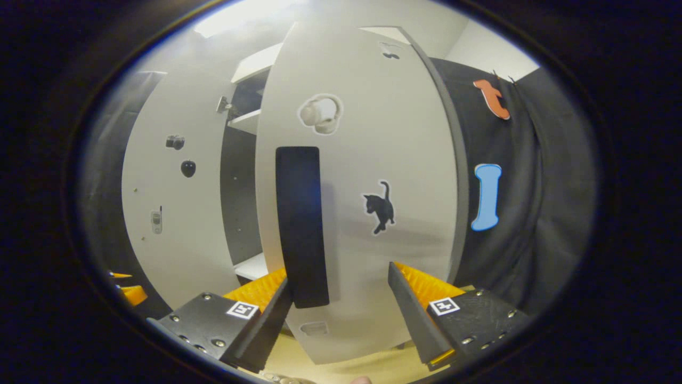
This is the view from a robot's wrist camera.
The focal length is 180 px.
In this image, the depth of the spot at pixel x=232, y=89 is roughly 12.0 inches.
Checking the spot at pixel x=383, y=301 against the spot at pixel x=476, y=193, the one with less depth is the spot at pixel x=383, y=301.
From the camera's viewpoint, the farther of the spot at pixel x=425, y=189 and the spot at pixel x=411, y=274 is the spot at pixel x=425, y=189.
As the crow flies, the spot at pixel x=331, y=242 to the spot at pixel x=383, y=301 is 3.9 inches.
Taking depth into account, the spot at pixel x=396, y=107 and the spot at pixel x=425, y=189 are 4.1 inches apart.
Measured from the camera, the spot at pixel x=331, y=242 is 5.7 inches away.
